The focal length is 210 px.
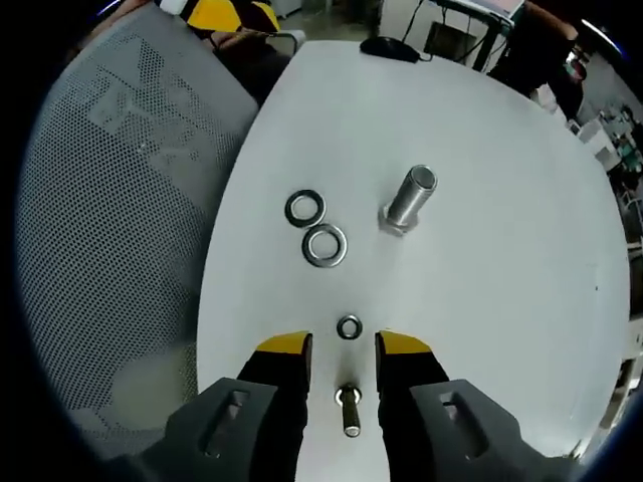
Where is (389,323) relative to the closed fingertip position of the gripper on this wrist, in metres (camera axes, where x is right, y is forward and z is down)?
(0.032, 0.027, 0.010)

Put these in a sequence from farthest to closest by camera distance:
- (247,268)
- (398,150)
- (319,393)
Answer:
(398,150), (247,268), (319,393)

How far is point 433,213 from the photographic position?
0.182 m

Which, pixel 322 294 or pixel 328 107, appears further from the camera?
pixel 328 107

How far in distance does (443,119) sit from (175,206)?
12.93 inches

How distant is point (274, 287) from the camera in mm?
164

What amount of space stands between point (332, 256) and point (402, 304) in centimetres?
6.9

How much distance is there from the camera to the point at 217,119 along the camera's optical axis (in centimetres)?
18.5

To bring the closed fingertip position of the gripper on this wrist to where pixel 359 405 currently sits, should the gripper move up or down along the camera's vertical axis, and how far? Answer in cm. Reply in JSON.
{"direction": "down", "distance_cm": 7.8}

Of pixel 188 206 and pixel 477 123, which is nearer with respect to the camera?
pixel 188 206

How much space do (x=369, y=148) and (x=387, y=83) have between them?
148 mm

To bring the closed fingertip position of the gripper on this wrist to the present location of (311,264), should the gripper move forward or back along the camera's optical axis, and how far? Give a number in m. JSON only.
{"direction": "forward", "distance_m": 0.041}

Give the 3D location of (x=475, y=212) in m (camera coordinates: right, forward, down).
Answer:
(0.145, 0.183, -0.029)

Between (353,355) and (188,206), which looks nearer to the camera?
(353,355)

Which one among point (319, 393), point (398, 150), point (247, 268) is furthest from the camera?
point (398, 150)

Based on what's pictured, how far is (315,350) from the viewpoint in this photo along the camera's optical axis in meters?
0.149

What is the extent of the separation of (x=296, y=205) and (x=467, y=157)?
0.205 metres

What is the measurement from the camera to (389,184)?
191mm

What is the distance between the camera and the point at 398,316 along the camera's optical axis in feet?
0.511

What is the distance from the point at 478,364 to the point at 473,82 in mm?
480

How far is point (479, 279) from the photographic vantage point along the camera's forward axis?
0.163m

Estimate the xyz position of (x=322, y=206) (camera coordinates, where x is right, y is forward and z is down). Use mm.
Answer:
(-10, 182, -30)

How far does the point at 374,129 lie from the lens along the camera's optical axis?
0.698ft

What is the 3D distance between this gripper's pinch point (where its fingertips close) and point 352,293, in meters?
0.037

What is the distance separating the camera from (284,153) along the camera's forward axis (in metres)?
0.203

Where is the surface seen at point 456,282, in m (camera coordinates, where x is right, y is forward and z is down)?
(0.108, 0.163, 0.037)

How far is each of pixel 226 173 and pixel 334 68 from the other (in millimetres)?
237
